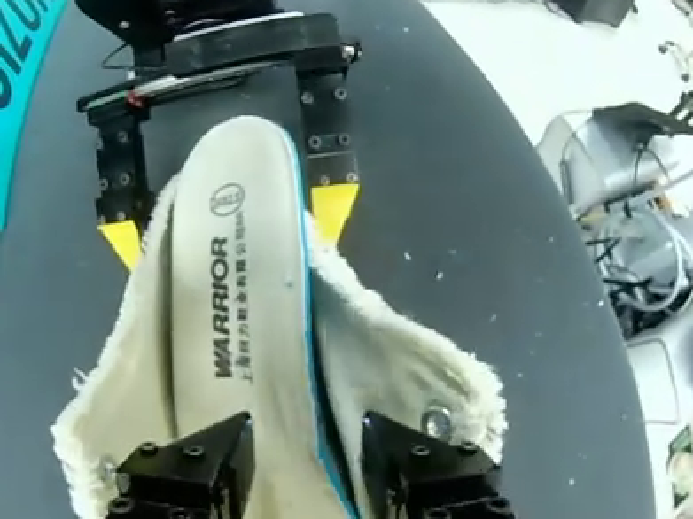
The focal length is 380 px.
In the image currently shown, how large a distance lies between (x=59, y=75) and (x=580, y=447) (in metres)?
0.476

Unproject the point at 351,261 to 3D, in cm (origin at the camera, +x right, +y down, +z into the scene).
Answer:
(0.3, 0.1, 18.5)

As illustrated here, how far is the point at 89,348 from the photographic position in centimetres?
16.5

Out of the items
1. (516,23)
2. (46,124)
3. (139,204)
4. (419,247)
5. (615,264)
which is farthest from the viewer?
(516,23)

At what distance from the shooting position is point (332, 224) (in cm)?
15.8

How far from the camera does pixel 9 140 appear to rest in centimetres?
19.7

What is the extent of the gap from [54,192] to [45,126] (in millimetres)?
76

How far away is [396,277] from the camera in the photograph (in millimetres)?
183

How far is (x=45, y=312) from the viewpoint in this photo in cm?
16.9

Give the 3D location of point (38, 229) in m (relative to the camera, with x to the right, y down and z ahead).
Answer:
(-0.201, -0.024, 0.185)

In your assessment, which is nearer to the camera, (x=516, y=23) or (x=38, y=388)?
(x=38, y=388)

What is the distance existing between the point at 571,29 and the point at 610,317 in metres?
2.082

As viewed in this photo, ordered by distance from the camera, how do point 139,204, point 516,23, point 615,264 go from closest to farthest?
point 139,204, point 615,264, point 516,23

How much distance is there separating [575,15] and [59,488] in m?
2.371

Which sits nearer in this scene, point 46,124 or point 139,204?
point 139,204

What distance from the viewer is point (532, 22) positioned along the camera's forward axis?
1415mm

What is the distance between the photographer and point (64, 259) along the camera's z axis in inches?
7.07

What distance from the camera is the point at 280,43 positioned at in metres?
0.134

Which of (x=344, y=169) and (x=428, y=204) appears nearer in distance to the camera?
(x=344, y=169)

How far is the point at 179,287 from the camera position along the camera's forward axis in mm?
138

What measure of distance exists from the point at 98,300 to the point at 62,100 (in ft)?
0.621

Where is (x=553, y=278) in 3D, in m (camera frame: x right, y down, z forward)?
(0.117, 0.009, 0.188)

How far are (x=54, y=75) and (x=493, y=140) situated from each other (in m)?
0.367
